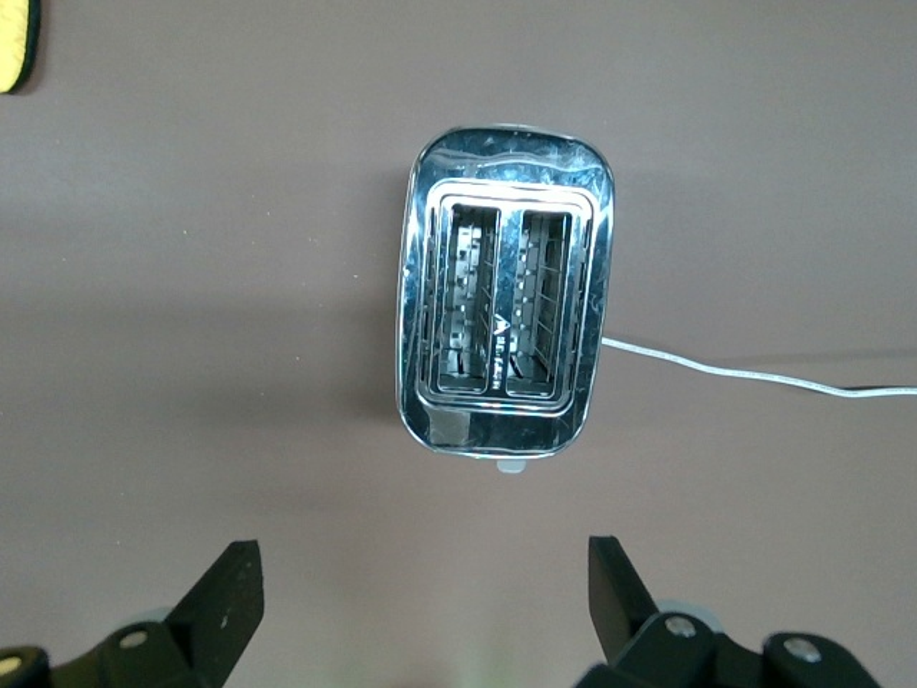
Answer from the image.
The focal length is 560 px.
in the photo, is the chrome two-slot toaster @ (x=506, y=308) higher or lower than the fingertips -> higher
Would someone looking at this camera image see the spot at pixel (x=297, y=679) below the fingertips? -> yes
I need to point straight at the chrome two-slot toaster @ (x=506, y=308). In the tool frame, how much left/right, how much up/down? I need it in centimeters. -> 4.7 centimeters to the right; 5.8 centimeters up
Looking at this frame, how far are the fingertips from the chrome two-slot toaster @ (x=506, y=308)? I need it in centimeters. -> approx 27.1 centimeters
